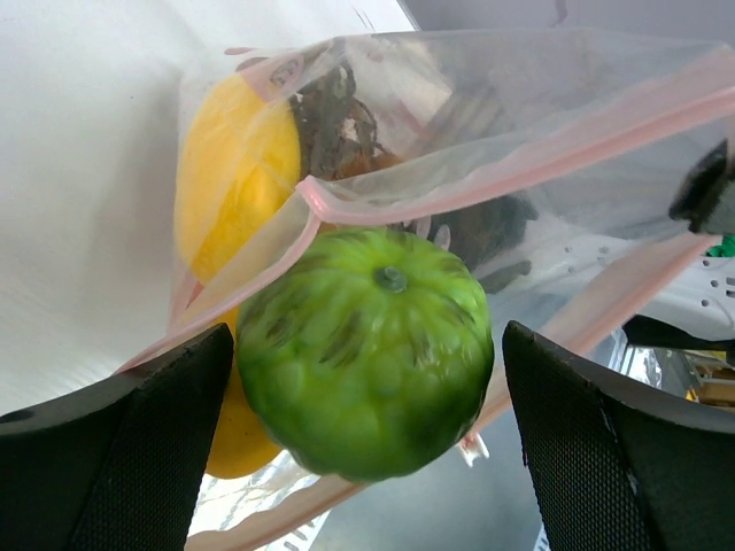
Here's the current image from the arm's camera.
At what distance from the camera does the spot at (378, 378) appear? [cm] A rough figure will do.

Around 12 cm.

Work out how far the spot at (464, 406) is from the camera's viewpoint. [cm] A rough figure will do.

Around 12 cm.

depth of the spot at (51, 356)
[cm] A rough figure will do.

Around 29 cm.

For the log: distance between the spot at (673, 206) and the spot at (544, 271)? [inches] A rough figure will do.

Around 10 in.

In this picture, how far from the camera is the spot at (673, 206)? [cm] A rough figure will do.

Around 11 cm.

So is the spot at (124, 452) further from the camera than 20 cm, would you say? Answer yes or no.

No.

